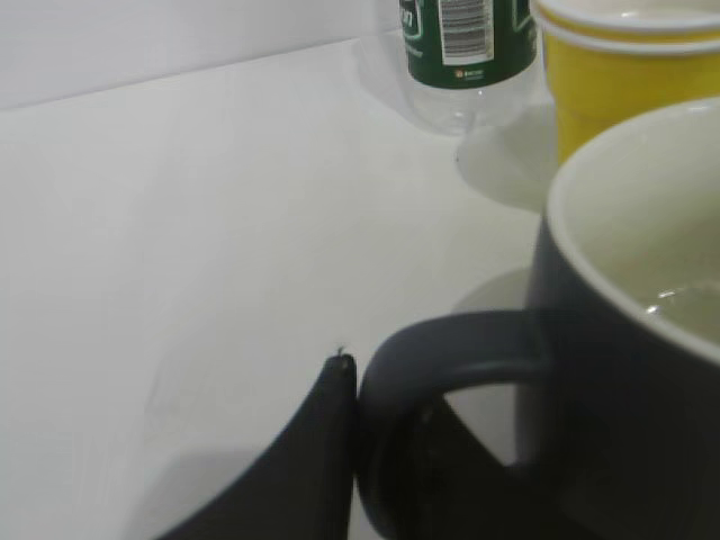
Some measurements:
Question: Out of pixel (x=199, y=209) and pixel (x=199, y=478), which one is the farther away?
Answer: pixel (x=199, y=209)

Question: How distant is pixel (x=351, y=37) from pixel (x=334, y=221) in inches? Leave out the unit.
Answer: 6.9

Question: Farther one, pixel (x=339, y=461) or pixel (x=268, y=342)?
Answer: pixel (x=268, y=342)

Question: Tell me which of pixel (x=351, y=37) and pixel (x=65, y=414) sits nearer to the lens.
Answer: pixel (x=65, y=414)

